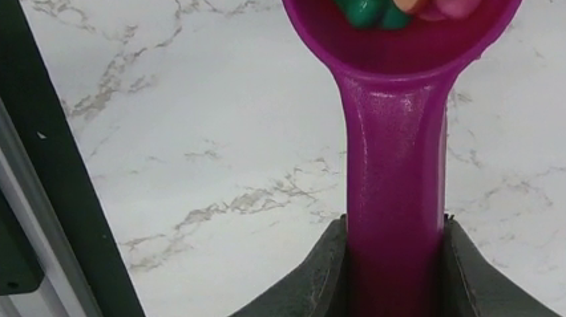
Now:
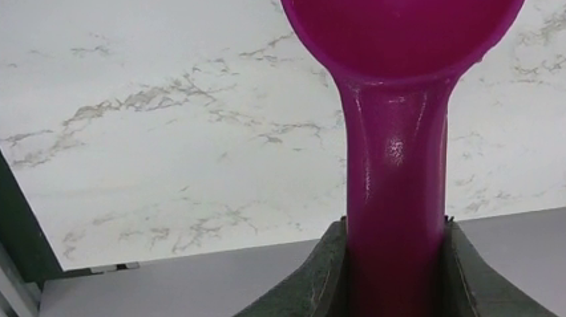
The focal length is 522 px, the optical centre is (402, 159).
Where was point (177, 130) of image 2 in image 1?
[280, 233]
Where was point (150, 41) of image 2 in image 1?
[255, 143]
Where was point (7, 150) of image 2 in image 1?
[126, 254]
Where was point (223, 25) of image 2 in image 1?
[324, 124]
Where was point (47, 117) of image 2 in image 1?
[161, 221]
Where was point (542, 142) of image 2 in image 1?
out of view
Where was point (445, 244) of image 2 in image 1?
on the gripper
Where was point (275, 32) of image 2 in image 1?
hidden
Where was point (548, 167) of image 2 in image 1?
out of view
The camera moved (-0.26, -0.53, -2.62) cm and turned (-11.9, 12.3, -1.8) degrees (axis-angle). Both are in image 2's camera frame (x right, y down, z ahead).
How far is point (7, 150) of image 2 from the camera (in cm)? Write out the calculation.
Match in image 1: (126, 254)
Lens distortion: too large to triangulate
Depth by eye ≈ 33.0 cm
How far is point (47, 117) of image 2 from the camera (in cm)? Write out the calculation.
Match in image 1: (161, 221)
Lens distortion: too large to triangulate
Depth by eye ≈ 32.0 cm
